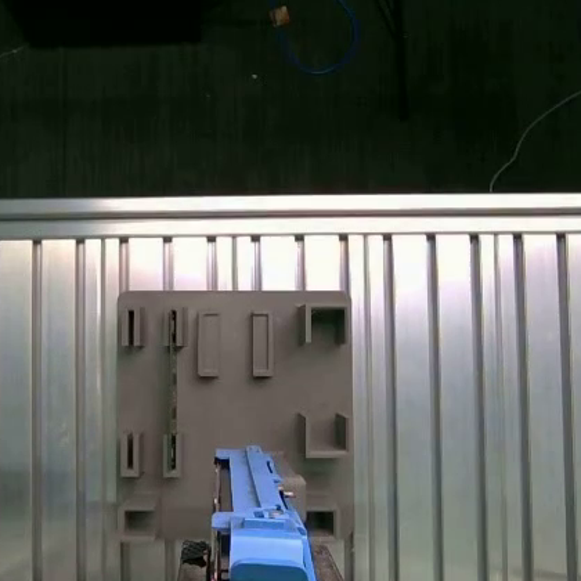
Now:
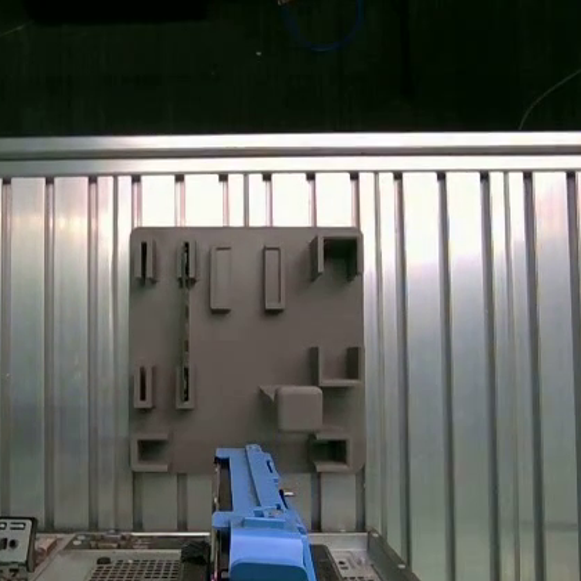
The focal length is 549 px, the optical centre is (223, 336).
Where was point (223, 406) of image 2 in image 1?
[211, 472]
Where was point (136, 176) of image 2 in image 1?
[124, 238]
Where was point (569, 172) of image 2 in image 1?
[559, 234]
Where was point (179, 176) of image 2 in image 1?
[167, 238]
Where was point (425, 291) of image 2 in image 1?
[414, 356]
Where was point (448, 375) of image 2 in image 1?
[437, 439]
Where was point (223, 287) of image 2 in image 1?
[211, 353]
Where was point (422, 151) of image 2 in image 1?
[411, 212]
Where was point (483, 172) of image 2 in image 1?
[473, 234]
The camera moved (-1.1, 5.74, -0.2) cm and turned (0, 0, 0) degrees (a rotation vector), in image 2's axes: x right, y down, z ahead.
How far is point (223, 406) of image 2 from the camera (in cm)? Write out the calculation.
Match in image 1: (211, 472)
Lens distortion: small
Without the rotation = (211, 472) rotated by (0, 0, 0) degrees = (211, 472)
Disparity in y = 472 - 406 = 66 px
Pixels from centre = 472 - 336 = 136 px
Depth = (focal length × move down - pixels from centre × move ahead) / disparity = (549 × 5.74 - 136 × (-0.2)) / 66 = (3151.26 - (-27.2)) / 66 = 3178.46 / 66 = 48.2 cm
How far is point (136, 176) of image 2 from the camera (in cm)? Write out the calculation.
Match in image 1: (124, 238)
Lens distortion: small
Without the rotation = (124, 238) rotated by (0, 0, 0) degrees = (124, 238)
Disparity in y = 238 - 176 = 62 px
Pixels from centre = 238 - 336 = -98 px
Depth = (focal length × move down - pixels from centre × move ahead) / disparity = (549 × 5.74 - (-98) × (-0.2)) / 62 = (3151.26 - 19.6) / 62 = 3131.66 / 62 = 50.5 cm
